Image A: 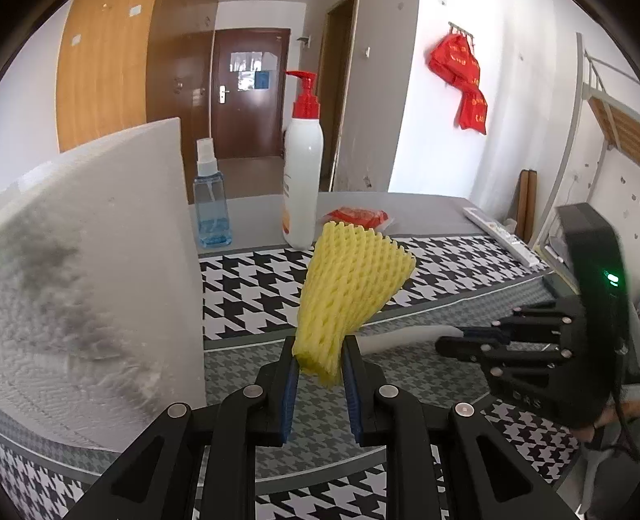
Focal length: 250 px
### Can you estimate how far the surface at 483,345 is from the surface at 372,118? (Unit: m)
Approx. 1.56 m

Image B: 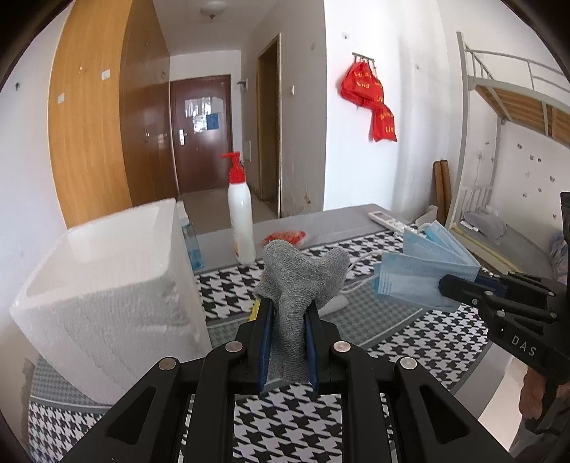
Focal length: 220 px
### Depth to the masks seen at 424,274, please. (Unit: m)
Approx. 0.15 m

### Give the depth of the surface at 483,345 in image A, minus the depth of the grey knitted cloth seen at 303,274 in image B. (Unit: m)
0.03 m

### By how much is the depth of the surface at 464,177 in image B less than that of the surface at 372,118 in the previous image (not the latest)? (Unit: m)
0.34 m

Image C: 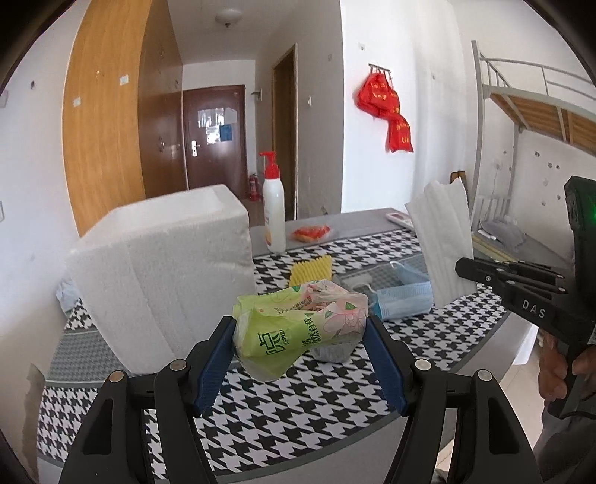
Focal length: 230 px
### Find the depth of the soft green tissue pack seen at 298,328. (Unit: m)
Approx. 0.10 m

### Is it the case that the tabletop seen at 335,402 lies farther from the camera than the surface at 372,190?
No

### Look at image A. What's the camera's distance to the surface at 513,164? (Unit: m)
Approx. 1.45 m

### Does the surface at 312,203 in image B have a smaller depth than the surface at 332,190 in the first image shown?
Yes

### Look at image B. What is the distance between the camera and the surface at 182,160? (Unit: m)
Approx. 3.12 m

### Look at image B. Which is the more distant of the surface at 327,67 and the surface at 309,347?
The surface at 327,67

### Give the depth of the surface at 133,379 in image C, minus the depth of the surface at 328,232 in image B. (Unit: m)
-0.44 m

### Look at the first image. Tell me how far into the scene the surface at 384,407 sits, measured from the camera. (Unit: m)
Approx. 0.07 m

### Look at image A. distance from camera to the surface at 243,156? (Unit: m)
Approx. 3.33 m

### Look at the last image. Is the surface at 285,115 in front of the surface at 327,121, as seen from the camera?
No

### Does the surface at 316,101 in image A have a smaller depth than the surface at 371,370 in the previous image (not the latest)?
No

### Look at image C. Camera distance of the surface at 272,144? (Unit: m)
Approx. 2.63 m

